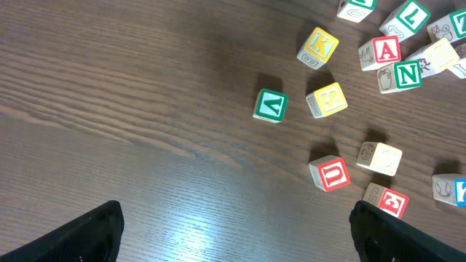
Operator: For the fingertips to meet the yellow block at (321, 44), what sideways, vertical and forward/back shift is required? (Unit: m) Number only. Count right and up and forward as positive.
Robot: +0.096, +0.044, +0.206
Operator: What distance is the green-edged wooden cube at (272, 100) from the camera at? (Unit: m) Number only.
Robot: 0.257
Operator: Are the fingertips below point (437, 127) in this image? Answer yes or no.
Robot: Yes.
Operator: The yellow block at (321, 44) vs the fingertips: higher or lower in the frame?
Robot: Higher.
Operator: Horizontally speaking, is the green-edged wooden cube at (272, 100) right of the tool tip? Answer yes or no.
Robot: Yes.
